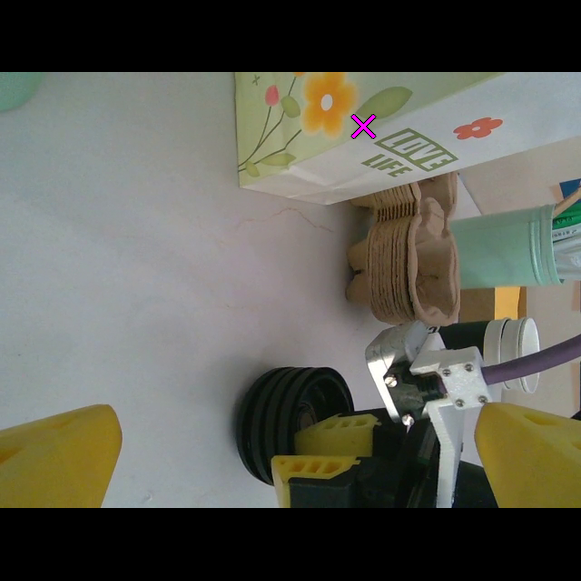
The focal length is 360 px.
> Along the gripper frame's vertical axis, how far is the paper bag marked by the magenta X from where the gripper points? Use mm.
The TCP, moving up or down in the tool frame to center on the paper bag marked by the magenta X, needs to go 68 millimeters up.
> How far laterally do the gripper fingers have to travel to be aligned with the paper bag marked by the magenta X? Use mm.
With respect to the gripper tips, the lateral displacement of the paper bag marked by the magenta X is 38 millimeters to the right.
